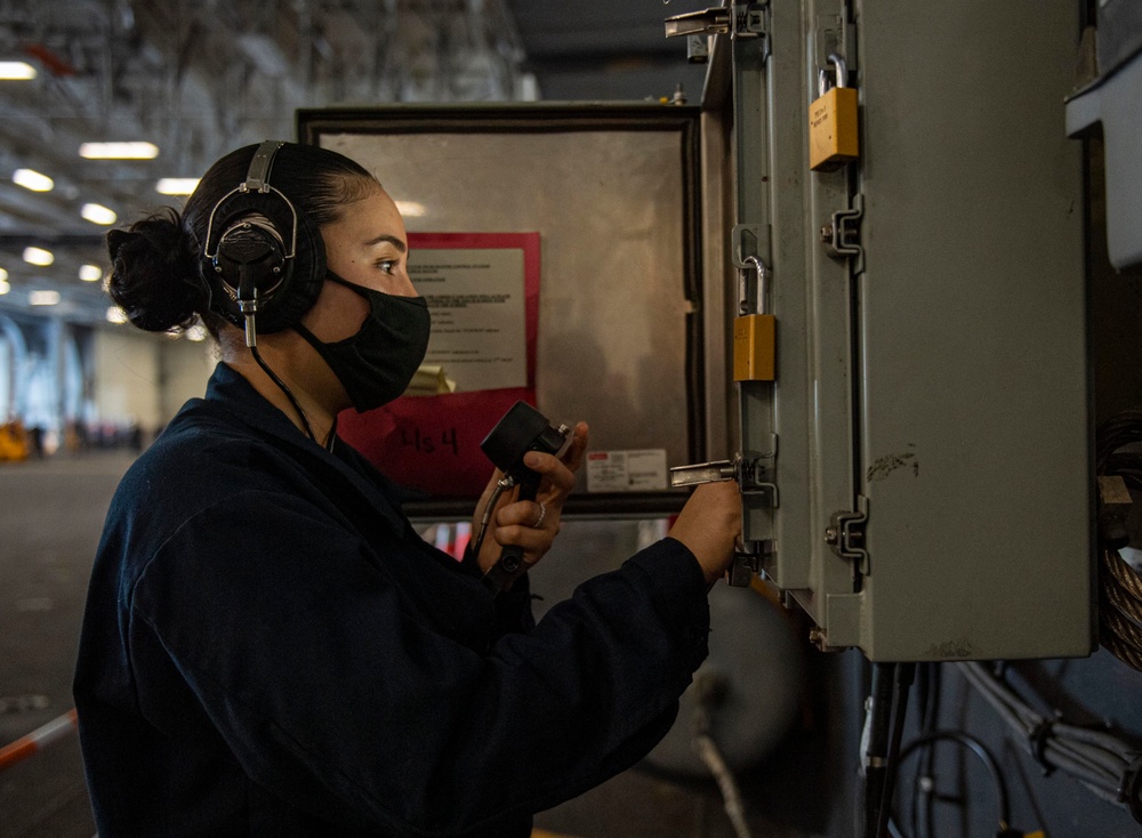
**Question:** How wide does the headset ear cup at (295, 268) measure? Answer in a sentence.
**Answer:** The headset ear cup at (295, 268) is roughly 0.095 meters across.

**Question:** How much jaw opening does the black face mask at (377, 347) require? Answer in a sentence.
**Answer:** Measured across, the black face mask at (377, 347) comes to 0.105 meters.

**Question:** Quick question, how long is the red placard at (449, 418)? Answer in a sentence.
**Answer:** Physically, the red placard at (449, 418) is about 0.291 meters in length.

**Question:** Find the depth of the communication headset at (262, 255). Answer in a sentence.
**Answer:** The communication headset at (262, 255) lies at roughly 0.764 meters from the camera.

